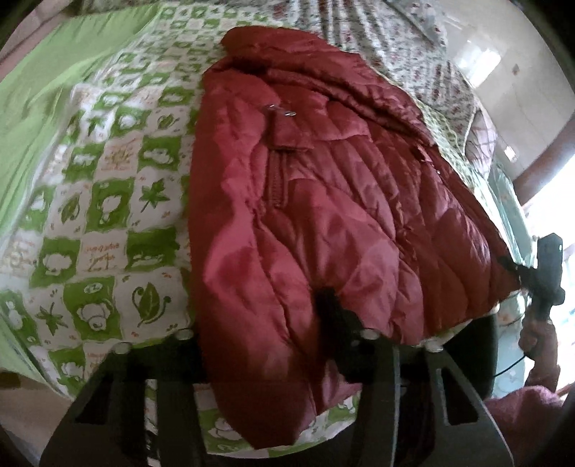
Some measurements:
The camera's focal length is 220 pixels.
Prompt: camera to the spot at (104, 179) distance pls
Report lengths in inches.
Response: Approx. 5 in.

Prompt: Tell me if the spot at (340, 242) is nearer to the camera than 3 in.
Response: No.

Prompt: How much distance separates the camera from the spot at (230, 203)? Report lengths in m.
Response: Approx. 0.11 m.

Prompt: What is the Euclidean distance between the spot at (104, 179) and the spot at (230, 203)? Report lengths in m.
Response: Approx. 0.13 m.

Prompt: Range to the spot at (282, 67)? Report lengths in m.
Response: Approx. 0.22 m.

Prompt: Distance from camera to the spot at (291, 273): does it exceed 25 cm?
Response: No.

